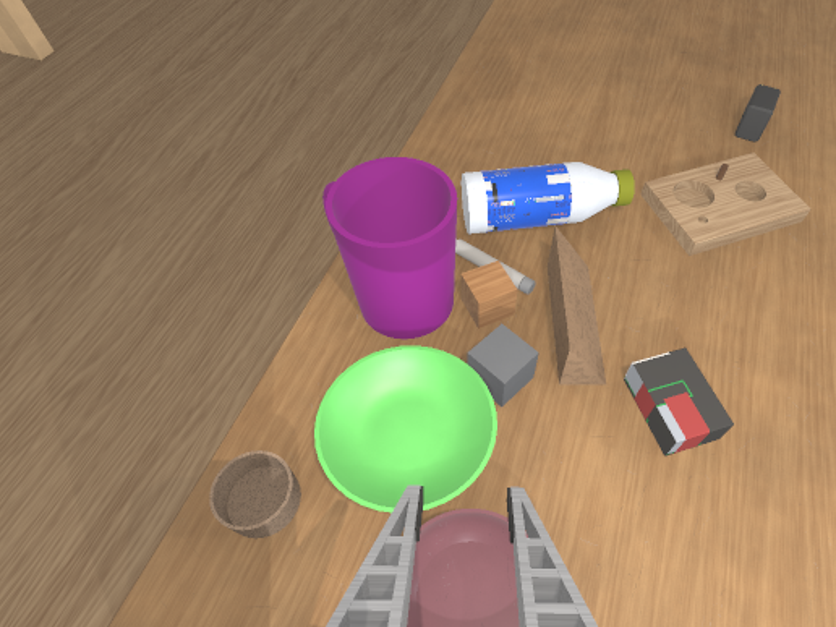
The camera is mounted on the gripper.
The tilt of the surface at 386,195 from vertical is 2°.
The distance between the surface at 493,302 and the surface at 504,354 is 51 millimetres.
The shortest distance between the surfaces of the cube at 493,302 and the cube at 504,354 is 24 millimetres.
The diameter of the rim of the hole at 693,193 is 36 millimetres.
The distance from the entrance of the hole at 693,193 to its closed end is 9 millimetres.
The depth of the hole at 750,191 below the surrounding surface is 11 millimetres.
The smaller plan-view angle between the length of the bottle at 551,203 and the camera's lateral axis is 6°.
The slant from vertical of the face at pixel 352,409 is 55°.
